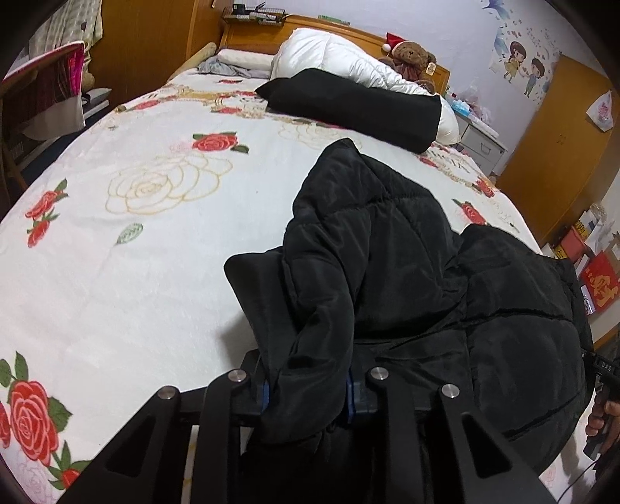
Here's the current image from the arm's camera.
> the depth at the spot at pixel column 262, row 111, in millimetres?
542 millimetres
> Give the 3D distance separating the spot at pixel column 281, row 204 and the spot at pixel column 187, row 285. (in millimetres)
157 millimetres
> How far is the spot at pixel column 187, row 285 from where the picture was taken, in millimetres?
194 millimetres
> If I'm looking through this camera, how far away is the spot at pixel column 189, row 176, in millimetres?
296 millimetres
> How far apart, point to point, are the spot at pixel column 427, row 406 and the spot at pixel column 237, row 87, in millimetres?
1043 millimetres
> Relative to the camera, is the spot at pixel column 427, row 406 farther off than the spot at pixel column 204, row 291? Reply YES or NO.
NO
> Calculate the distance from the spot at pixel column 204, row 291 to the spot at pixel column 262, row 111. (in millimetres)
564 millimetres
